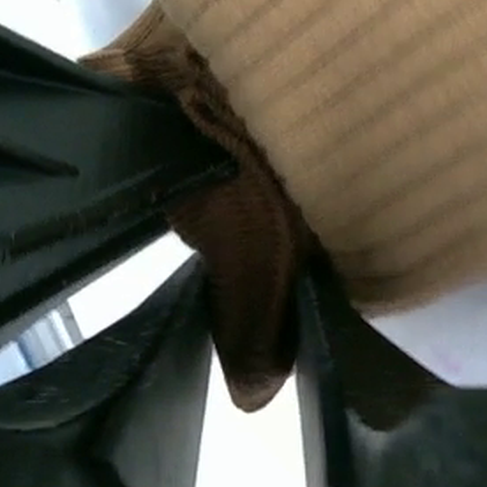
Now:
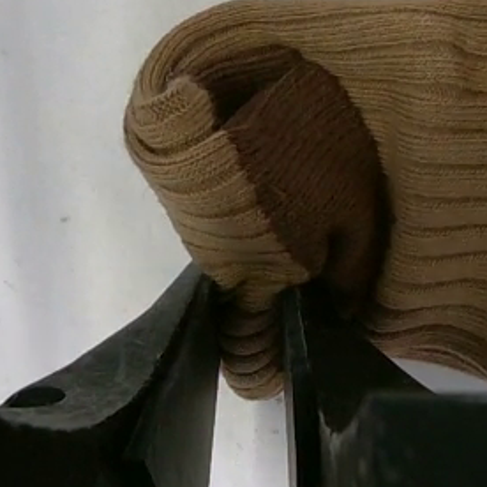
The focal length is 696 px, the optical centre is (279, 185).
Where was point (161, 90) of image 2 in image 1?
moved
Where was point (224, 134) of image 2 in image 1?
moved
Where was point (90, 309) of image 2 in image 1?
hidden
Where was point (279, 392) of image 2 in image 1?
on the gripper
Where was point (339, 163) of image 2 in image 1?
moved
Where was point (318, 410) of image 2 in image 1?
on the gripper
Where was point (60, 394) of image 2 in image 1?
on the gripper
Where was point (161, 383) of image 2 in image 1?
on the gripper
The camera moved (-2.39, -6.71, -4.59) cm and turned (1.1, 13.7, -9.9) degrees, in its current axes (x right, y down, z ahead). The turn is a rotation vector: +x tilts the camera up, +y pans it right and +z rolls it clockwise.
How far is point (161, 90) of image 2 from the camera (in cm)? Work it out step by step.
Match in image 1: it moved, so can't triangulate
Depth: about 11.2 cm
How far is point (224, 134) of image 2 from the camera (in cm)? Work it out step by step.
Match in image 1: it moved, so can't triangulate
Depth: about 10.6 cm
